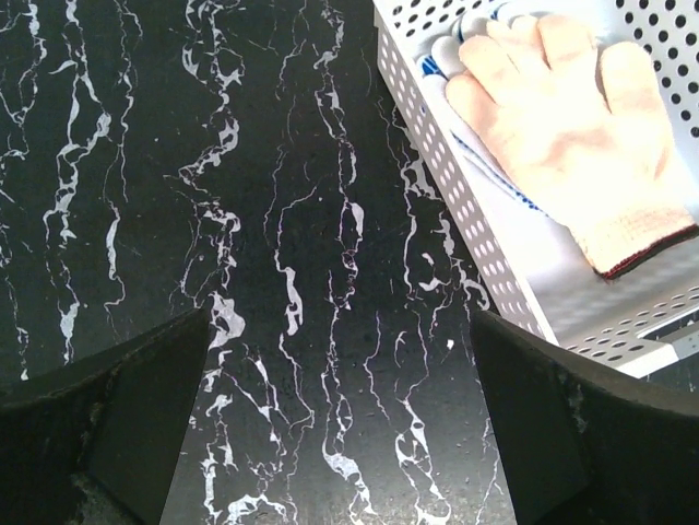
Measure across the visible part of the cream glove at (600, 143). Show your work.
True span ≈ 20.4 cm
Edge pixels: (505, 25), (679, 241)
Span in pixels = √((679 − 505)² + (241 − 25)²) = 277 px
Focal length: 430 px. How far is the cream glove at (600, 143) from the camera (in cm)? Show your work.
Distance = focal length × true span / span in pixels = 430 × 20.4 / 277 = 31.7 cm
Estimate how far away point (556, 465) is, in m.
0.090
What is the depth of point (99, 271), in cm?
34.0
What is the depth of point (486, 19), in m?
0.344
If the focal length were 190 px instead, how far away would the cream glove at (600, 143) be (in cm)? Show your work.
Distance = focal length × true span / span in pixels = 190 × 20.4 / 277 = 14.0 cm
